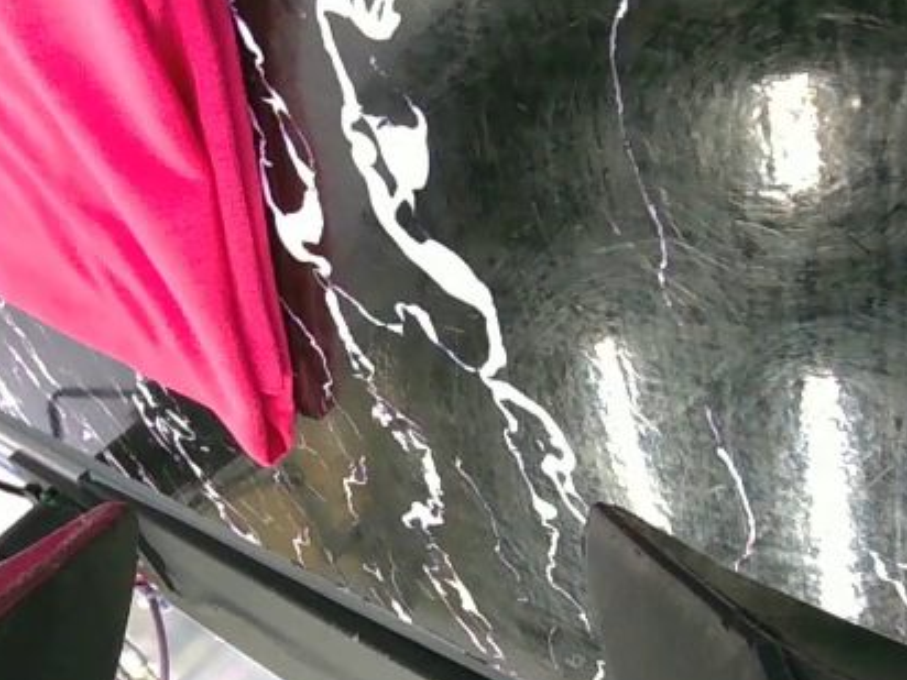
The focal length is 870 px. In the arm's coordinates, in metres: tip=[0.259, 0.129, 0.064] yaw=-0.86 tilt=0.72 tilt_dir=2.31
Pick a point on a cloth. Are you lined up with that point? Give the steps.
Cloth: at (18, 34)
Spot straight below the gripper: (543, 334)
Error right in the picture: about -0.116 m
Error up in the picture: about 0.039 m
Picture right, in the arm's axes = (cos(yaw), sin(yaw)) = (cos(-0.86), sin(-0.86)) = (0.652, -0.758)
Picture up, in the arm's axes = (-sin(yaw), cos(yaw)) = (0.758, 0.652)
Move = error right * picture right + error up * picture up = -0.116 * (0.652, -0.758) + 0.039 * (0.758, 0.652) = (-0.046, 0.113) m
New position = tip + move = (0.259, 0.129) + (-0.046, 0.113) = (0.213, 0.242) m
Length of the move = sqrt((-0.046)^2 + 0.113^2) = 0.122 m
Lined up (within 0.02 m)? 0.122 >= 0.02, so no
